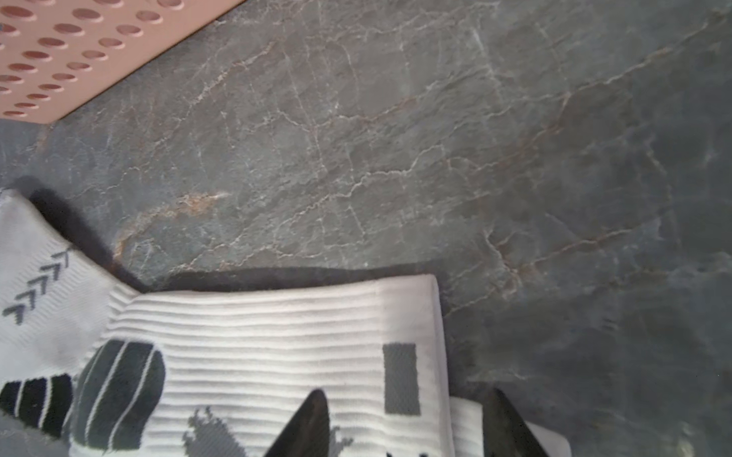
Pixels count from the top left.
Q: Compute the depth of pixel column 163, row 101 in camera coordinates. No need to be exact. Write numbers in words.
A: Eight inches.
Q: Need depth of pixel column 637, row 56 from the camera. No need to be exact. Write numbers in words.
A: Four inches.
Q: If I drew a straight line from pixel column 551, row 64 to pixel column 637, row 56, how long would it be? No need to be exact. Write numbers in words.
A: One inch.
